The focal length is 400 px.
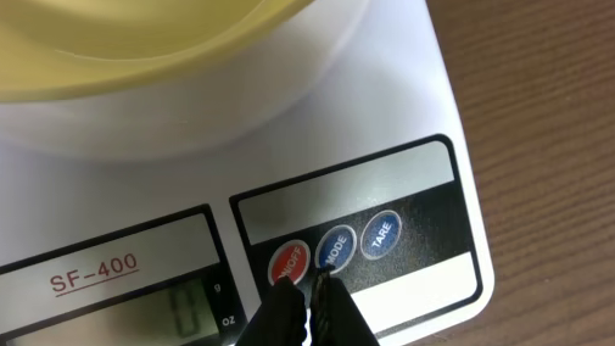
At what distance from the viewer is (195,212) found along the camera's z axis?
0.359ft

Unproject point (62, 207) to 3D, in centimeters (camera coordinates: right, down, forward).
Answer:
(-6.4, 0.9, 10.4)

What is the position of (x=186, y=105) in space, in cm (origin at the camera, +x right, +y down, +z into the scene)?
(-3.0, -1.7, 9.9)

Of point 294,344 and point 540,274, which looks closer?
point 294,344

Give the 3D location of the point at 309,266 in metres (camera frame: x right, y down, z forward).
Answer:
(0.001, 0.027, 0.116)

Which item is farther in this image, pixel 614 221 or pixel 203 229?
pixel 614 221

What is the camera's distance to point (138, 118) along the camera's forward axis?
0.318 ft

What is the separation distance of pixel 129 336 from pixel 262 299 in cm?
3.8

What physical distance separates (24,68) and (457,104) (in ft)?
0.42

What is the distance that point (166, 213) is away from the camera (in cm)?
10.8

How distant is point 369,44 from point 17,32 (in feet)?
0.28

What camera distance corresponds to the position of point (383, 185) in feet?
0.38

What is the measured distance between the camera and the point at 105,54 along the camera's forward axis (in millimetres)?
89

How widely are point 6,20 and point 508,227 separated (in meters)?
0.16

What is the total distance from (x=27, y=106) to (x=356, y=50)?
0.279 feet

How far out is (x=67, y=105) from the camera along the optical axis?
0.307ft

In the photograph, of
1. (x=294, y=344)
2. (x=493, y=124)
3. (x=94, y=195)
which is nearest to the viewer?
(x=294, y=344)

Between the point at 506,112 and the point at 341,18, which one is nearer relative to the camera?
the point at 341,18

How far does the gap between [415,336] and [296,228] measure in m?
0.05

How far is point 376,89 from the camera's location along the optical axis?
0.375ft

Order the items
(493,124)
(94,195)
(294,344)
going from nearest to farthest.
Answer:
(294,344), (94,195), (493,124)

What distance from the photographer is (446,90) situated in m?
0.12

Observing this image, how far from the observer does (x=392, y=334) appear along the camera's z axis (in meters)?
0.12
